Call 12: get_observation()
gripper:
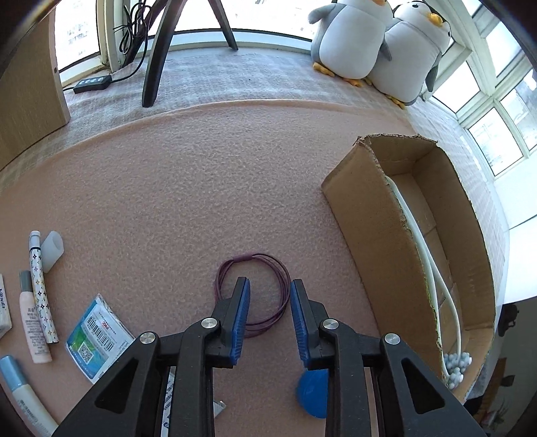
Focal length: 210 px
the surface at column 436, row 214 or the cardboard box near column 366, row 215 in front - The cardboard box near column 366, row 215
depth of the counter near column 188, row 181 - 0.14 m
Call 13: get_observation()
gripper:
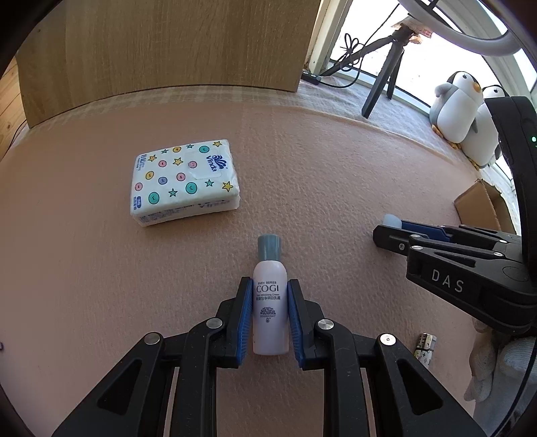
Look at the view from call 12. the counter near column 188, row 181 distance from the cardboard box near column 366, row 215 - 0.13 m
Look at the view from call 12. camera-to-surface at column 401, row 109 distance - 0.34 m
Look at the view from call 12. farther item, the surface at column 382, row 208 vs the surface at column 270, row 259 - The surface at column 270, row 259
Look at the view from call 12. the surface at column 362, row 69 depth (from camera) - 0.26 m
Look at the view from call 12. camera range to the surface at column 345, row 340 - 0.07 m
